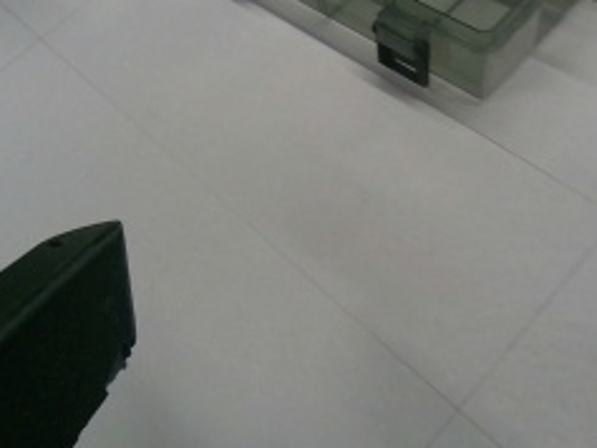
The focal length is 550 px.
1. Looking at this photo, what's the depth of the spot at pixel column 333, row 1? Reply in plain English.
The camera is 252 mm from the spot at pixel column 333, row 1.
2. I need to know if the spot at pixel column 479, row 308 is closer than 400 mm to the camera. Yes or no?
Yes
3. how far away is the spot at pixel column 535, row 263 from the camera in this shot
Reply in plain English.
The spot at pixel column 535, row 263 sits about 193 mm away.
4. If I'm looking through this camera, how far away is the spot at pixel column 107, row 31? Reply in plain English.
It's 316 mm away.
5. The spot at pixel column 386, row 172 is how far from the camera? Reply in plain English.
I'd say 227 mm.
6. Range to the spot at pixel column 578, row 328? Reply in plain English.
It's about 180 mm away.
